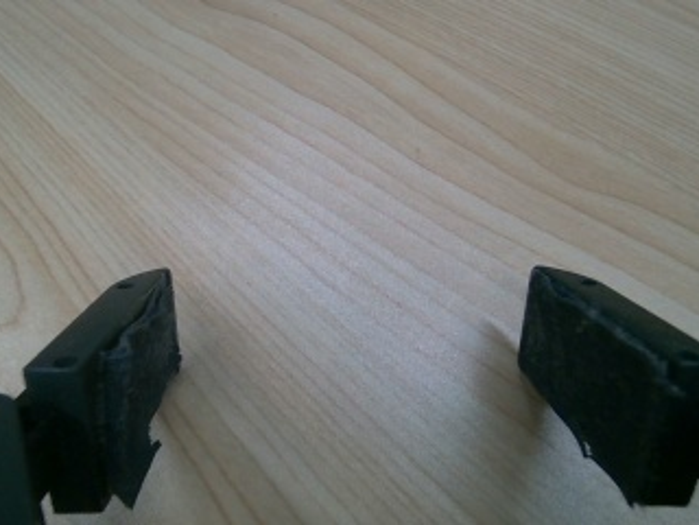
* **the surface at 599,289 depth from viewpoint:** 8 cm
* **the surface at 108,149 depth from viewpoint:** 13 cm
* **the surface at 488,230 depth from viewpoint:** 13 cm
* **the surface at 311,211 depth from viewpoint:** 12 cm
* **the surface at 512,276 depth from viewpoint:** 12 cm
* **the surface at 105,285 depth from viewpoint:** 11 cm
